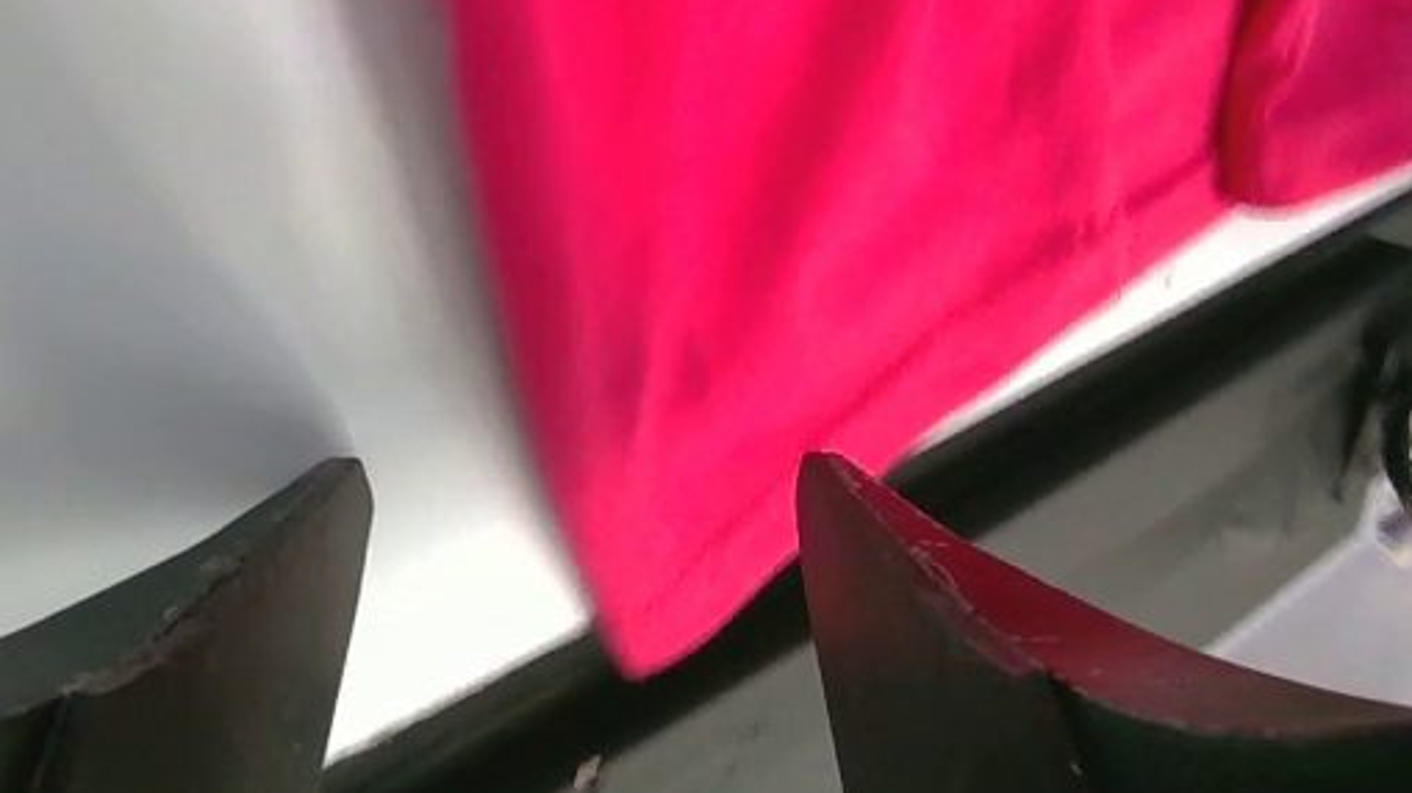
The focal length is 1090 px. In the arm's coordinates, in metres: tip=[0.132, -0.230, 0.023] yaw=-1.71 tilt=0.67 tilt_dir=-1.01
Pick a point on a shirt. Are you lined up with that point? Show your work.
Shirt: at (883, 40)
Going straight down, the gripper lands at: (496, 410)
Offset right in the picture ~ 0.063 m
Offset up in the picture ~ 0.050 m
Picture right, in the arm's axes = (cos(yaw), sin(yaw)) = (cos(-1.71), sin(-1.71)) = (-0.139, -0.990)
Picture up, in the arm's axes = (-sin(yaw), cos(yaw)) = (0.990, -0.139)
Move = offset right * picture right + offset up * picture up = 0.063 * (-0.139, -0.990) + 0.050 * (0.990, -0.139) = (0.041, -0.069) m
Goal = tip + move = (0.132, -0.230) + (0.041, -0.069) = (0.173, -0.299) m
Length of the move = sqrt(0.041**2 + (-0.069)**2) = 0.080 m
Lined up (within 0.02 m)? 0.080 >= 0.02, so no
